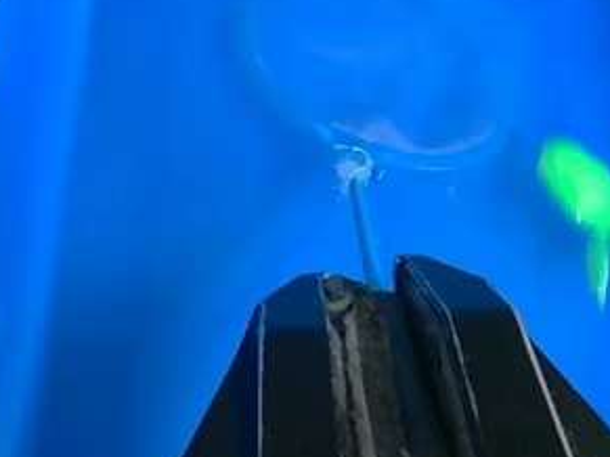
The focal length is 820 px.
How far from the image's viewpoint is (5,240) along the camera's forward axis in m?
0.09

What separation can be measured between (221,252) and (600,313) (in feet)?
0.32

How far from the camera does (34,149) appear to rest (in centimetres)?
9.4

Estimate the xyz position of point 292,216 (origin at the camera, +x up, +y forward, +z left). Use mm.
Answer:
(2, 168, 3)

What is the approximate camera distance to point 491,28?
8.56 inches

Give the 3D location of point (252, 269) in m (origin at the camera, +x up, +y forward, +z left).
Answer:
(-0.008, 0.159, 0.010)

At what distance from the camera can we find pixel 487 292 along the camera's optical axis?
78mm

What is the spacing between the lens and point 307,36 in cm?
18.9

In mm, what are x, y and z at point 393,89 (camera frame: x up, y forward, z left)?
(33, 195, -21)

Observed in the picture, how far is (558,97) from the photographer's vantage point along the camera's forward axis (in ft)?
0.72

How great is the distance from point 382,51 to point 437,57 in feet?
0.05

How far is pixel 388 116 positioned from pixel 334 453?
13.9cm

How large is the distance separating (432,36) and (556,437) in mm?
159

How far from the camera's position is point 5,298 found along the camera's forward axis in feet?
0.28

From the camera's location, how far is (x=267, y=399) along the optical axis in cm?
6.5

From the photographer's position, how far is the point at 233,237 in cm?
16.0

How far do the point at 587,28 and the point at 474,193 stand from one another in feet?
0.25
